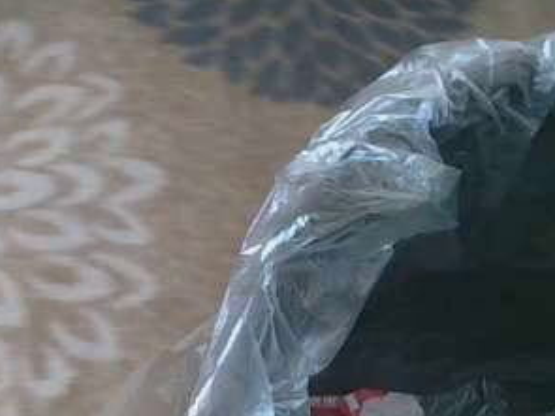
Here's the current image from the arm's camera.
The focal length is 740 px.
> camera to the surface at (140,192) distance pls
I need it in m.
0.590
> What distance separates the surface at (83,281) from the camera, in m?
0.536
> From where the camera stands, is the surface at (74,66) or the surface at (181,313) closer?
surface at (181,313)
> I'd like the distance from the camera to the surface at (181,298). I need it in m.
0.548
